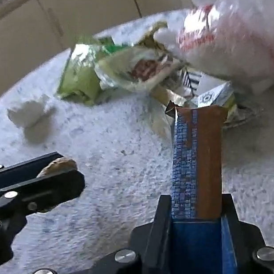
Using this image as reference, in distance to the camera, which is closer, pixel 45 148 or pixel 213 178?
pixel 213 178

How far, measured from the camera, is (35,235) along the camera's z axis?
185 mm

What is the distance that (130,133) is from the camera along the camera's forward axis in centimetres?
21.8

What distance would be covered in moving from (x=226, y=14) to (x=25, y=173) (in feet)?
0.519

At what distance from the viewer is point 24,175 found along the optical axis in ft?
0.517

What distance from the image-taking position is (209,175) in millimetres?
99

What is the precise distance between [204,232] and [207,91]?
4.40 inches

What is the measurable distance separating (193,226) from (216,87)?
0.111 meters

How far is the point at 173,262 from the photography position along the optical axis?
91 mm

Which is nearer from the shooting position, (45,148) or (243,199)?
(243,199)

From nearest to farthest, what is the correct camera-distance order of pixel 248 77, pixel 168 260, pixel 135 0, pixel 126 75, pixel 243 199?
1. pixel 168 260
2. pixel 243 199
3. pixel 248 77
4. pixel 126 75
5. pixel 135 0

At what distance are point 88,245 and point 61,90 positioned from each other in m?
0.198

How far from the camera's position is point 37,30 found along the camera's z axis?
1.029 meters

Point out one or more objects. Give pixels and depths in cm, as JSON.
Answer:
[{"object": "long blue-and-brown snack wrapper", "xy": [197, 156], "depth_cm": 10.2}]

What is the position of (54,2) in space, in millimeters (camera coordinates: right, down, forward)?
(-371, -547, 1014)

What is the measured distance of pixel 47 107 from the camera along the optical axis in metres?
0.309

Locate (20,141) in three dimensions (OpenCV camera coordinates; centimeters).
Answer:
(-12.9, 0.5, 28.3)

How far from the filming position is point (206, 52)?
17.0 centimetres
